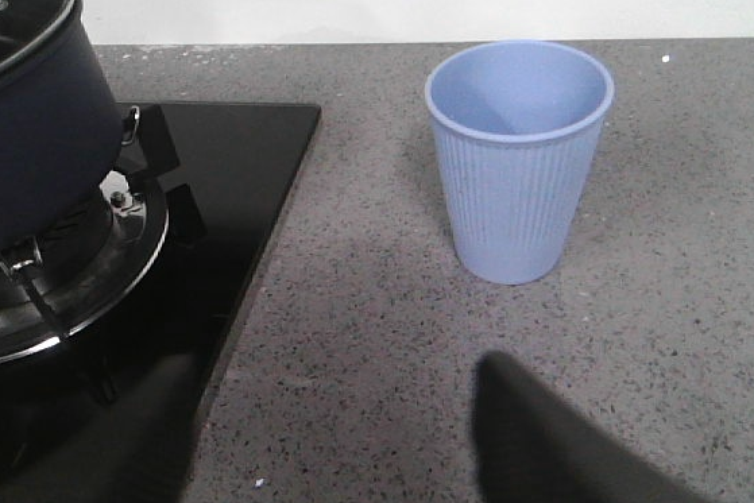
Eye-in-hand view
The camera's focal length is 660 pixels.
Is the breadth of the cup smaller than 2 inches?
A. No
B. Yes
A
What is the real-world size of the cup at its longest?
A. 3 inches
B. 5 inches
B
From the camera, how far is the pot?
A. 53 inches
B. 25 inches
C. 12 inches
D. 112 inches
C
